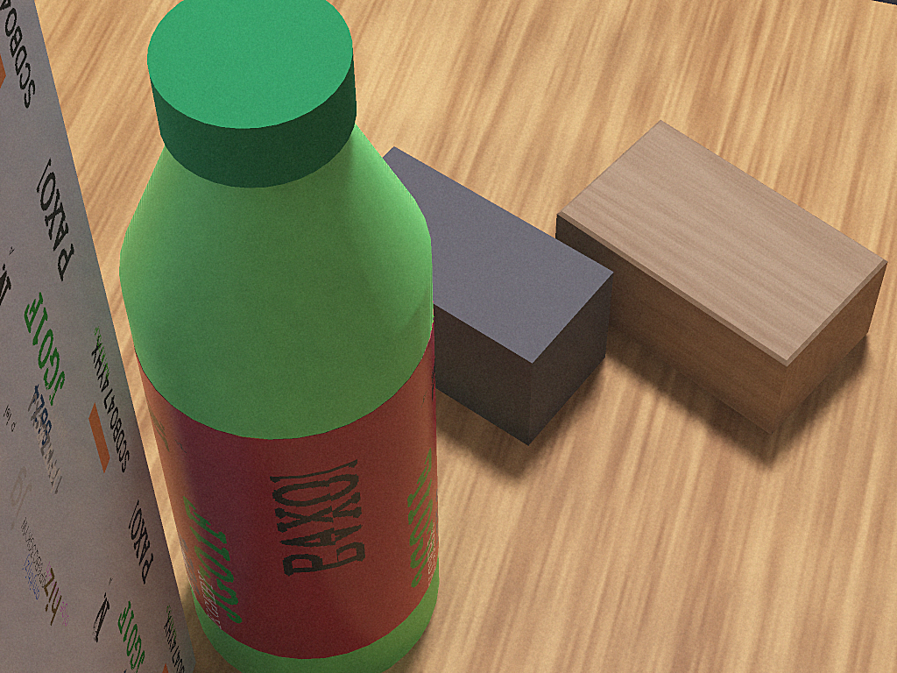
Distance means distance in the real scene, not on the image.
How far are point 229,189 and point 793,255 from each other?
0.572ft

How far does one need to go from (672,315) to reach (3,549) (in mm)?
196

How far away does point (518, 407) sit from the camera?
0.427 meters

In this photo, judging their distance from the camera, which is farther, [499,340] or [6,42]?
[499,340]

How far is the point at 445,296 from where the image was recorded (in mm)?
420

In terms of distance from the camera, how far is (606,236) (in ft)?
1.426

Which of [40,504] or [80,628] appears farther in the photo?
[80,628]

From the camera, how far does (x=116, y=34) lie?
1.675ft

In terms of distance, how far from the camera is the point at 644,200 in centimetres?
44.1

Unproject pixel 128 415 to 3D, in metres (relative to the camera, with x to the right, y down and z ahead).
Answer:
(-0.053, 0.013, 0.326)

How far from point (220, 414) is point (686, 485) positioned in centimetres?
14.1

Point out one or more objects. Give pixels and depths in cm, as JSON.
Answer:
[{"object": "bottle", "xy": [286, 343], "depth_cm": 30.8}]

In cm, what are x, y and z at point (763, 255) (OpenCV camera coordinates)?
(6.9, -1.8, 43.1)

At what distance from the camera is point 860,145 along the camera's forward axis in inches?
19.16

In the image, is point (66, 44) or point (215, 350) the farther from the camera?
point (66, 44)

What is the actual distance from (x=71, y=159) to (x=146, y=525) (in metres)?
0.093

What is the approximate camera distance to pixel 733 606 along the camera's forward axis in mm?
412

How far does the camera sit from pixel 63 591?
307mm
